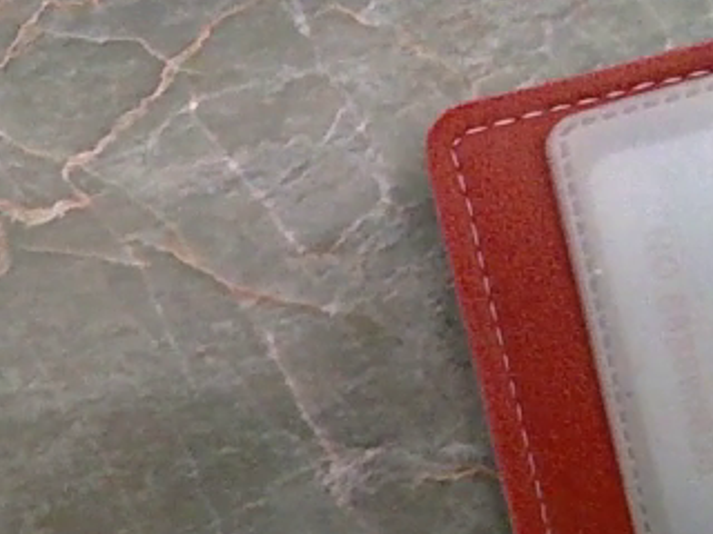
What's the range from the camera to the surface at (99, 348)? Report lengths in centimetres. 10.9 centimeters
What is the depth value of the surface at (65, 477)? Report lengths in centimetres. 10.9 centimeters
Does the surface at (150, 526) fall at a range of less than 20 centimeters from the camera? yes
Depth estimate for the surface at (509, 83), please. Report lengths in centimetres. 10.5 centimeters
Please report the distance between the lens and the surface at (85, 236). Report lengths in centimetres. 10.9 centimeters
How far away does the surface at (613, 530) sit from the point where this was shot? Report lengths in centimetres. 10.0 centimeters
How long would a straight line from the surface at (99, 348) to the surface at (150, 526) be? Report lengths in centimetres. 2.4 centimeters
